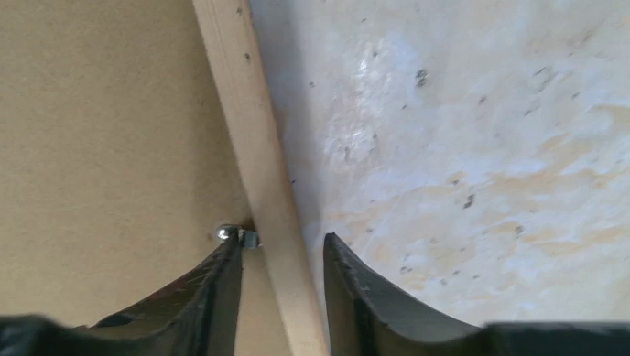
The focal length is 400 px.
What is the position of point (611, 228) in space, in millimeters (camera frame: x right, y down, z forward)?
(131, 22, 181)

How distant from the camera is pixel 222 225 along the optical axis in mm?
152

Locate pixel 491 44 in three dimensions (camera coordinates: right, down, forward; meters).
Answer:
(0.061, -0.046, 0.142)

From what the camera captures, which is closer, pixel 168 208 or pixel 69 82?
pixel 69 82

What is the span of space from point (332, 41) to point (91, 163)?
0.308 feet

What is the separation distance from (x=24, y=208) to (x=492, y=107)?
0.177 m

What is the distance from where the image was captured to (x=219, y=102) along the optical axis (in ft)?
0.439

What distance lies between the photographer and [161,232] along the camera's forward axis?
0.149 m

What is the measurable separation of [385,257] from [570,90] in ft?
0.313

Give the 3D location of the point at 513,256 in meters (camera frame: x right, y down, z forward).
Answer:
(0.089, 0.035, 0.181)

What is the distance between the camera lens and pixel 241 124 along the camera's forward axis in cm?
13.3

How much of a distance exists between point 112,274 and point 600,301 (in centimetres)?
22.7

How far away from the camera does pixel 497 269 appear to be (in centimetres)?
18.3

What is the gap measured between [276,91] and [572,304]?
17.7 cm

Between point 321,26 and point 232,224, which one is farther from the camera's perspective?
point 232,224

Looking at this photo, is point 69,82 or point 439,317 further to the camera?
point 69,82

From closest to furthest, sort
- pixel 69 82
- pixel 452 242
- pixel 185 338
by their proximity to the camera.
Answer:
pixel 185 338, pixel 69 82, pixel 452 242

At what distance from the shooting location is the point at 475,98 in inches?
5.86

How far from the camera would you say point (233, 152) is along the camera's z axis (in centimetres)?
14.0

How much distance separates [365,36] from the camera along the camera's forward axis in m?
0.135

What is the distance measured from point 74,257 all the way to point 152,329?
0.361 feet

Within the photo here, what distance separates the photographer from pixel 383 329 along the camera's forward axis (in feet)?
0.213

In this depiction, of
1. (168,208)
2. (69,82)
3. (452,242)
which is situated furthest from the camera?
(452,242)
